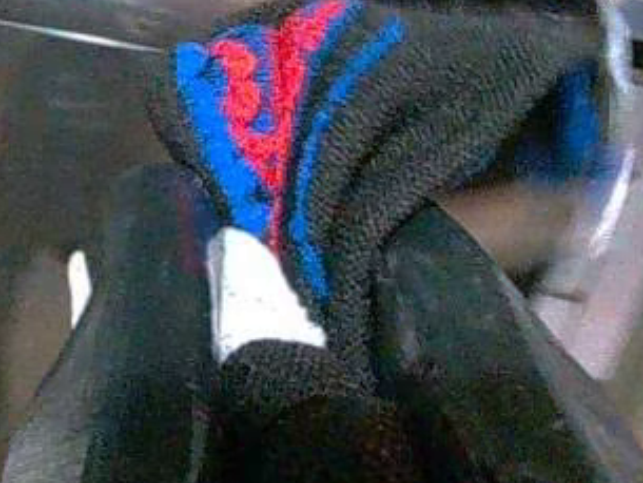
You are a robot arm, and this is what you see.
> please estimate depth for the surface at (268, 127)
9 cm
> How far into the scene is the dark knitted garment at (348, 106), counting from the camera?
9 cm
